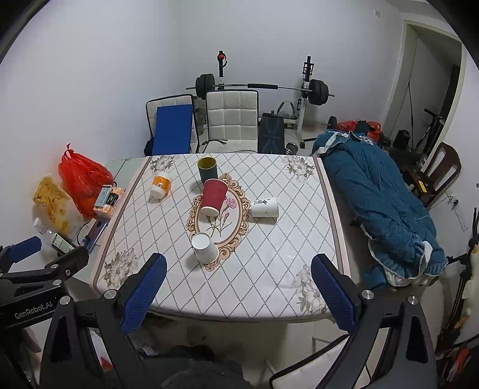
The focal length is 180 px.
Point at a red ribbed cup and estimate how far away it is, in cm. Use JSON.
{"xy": [213, 197], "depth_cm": 60.9}
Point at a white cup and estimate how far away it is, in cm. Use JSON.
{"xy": [205, 248], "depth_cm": 49.3}
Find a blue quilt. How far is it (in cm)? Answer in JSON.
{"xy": [380, 206], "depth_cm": 101.5}
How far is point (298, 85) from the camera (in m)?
1.897
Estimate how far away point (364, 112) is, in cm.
203.6
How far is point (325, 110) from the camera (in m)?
2.144
